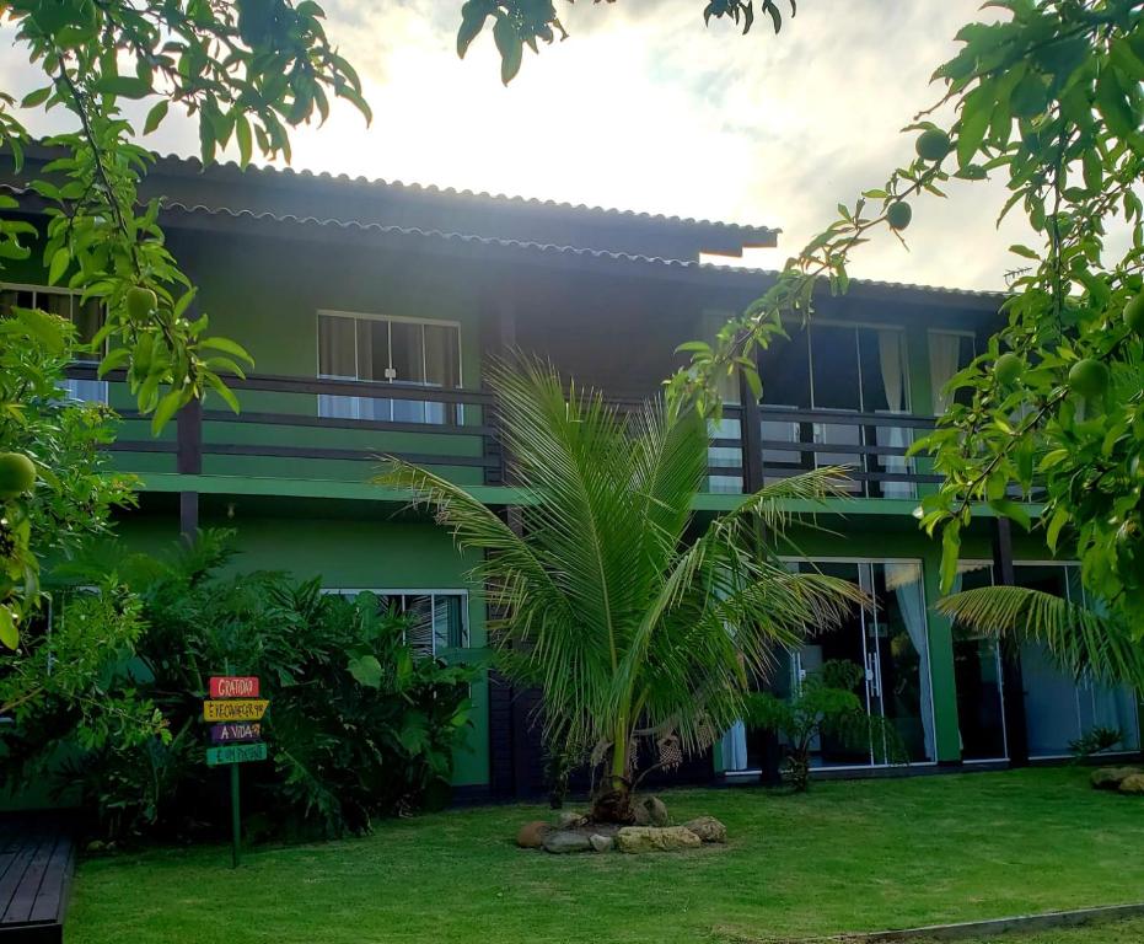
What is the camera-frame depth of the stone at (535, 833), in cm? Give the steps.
Edge pixels: (516, 834), (547, 834)
True size across the line of sight ~ 22.8 cm
Apparent size = 547 - 516 = 31 px
Focal length ~ 1250 px
Distance = focal length * true size / apparent size = 1250 * 22.8 / 31 = 919.4 cm
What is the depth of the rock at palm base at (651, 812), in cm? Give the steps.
Edge pixels: (632, 813), (668, 813)
True size across the line of sight ~ 27.6 cm
Apparent size = 668 - 632 = 36 px
Distance = focal length * true size / apparent size = 1250 * 27.6 / 36 = 958.3 cm
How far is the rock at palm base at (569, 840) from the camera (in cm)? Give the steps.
Edge pixels: (542, 842), (589, 841)
True size across the line of sight ~ 33.1 cm
Apparent size = sqrt((589 - 542)**2 + (842 - 841)**2) = 47 px
Distance = focal length * true size / apparent size = 1250 * 33.1 / 47 = 880.3 cm
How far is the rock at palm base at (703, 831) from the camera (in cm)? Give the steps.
Edge pixels: (684, 827), (726, 827)
True size across the line of sight ~ 30.5 cm
Apparent size = 726 - 684 = 42 px
Distance = focal length * true size / apparent size = 1250 * 30.5 / 42 = 907.7 cm
